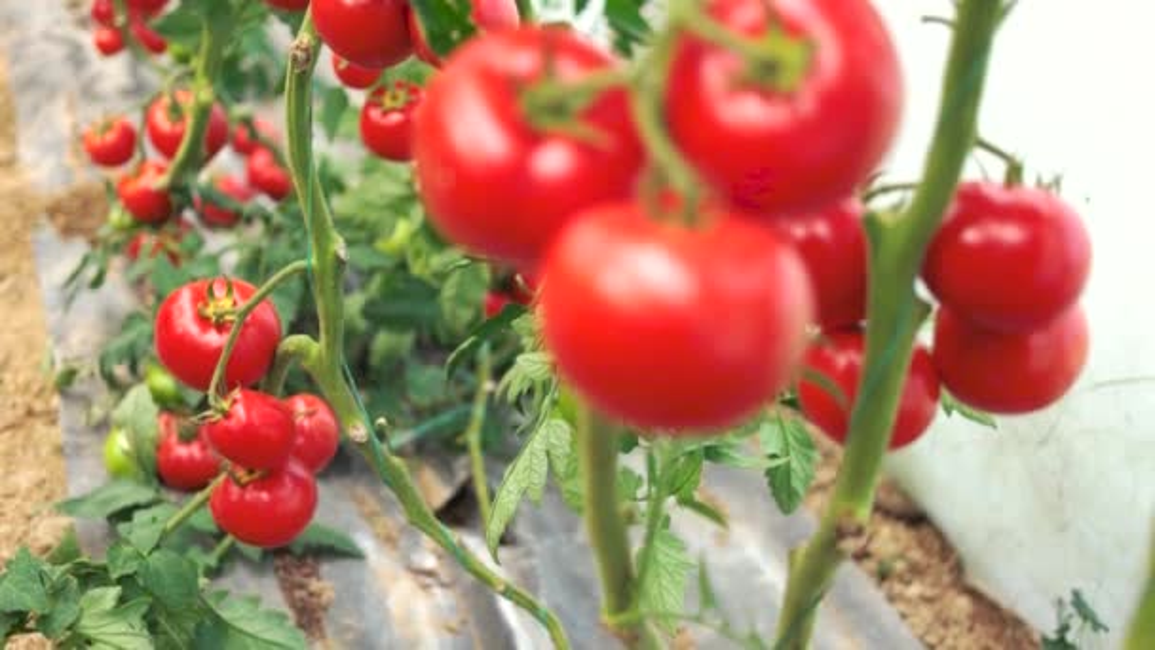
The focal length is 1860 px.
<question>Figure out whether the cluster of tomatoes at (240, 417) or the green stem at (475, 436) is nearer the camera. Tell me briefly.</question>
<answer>The cluster of tomatoes is in front.</answer>
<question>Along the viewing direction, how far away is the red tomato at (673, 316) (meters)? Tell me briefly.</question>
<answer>Roughly 0.592 m.</answer>
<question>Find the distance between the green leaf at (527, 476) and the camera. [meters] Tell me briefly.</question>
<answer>The camera is 0.982 m from the green leaf at (527, 476).</answer>
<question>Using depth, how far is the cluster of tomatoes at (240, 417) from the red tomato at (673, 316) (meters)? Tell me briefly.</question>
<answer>Somewhere around 0.487 m.</answer>
